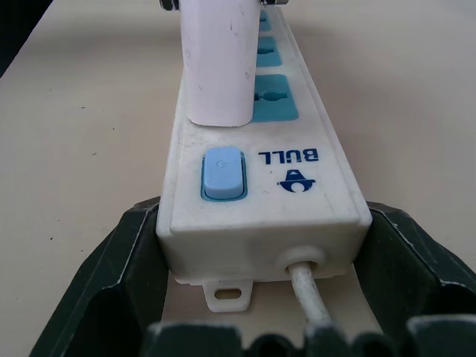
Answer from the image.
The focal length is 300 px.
Checking: how far is the power strip from my camera right now?
74 mm
How broad is the blue rocker switch?
11 mm
Where along the depth axis is the blue printed logo at (294, 176), counting from the camera?
82 mm
